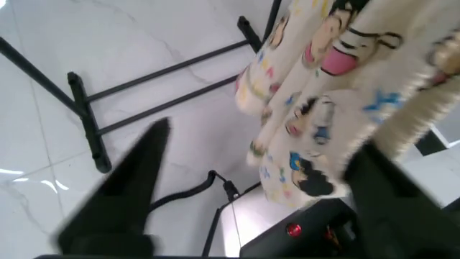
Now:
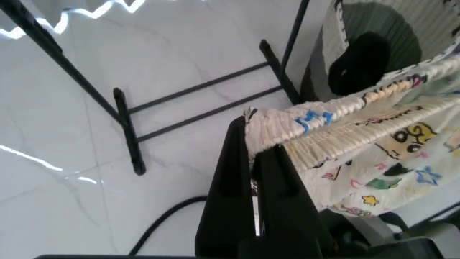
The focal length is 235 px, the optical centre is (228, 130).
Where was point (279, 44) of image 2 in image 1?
[258, 21]
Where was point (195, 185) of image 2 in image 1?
[172, 180]
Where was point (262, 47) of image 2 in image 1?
[241, 25]
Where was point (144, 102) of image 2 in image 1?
[106, 88]
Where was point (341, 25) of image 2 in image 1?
out of view
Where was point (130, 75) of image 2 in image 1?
[88, 58]
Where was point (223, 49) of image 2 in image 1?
[197, 27]
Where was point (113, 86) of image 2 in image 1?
[67, 70]
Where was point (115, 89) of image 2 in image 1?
[69, 73]
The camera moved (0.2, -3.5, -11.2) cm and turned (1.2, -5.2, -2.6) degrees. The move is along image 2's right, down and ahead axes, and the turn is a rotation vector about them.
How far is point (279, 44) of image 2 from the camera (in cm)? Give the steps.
Match in image 1: (258, 21)
Lens distortion: small
Without the rotation = (258, 21) rotated by (-1.2, 5.2, 2.6) degrees = (284, 27)
Parallax in y = 27 − 44 = -17 px
Pixels from centre = 27 − 130 = -103 px
Depth = (focal length × move down − pixels from centre × move ahead) / parallax = (235 × (-3.5) − (-103) × (-11.2)) / (-17) = (-822.5 − 1153.6) / (-17) = -1976.1 / (-17) = 116.2 cm
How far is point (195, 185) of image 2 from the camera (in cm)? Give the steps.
Match in image 1: (172, 180)
Lens distortion: small
Without the rotation = (172, 180) rotated by (-1.2, 5.2, 2.6) degrees = (192, 182)
Parallax in x = 192 − 195 = -3 px, too small to triangulate
Estimated depth ≈ 90.2 cm
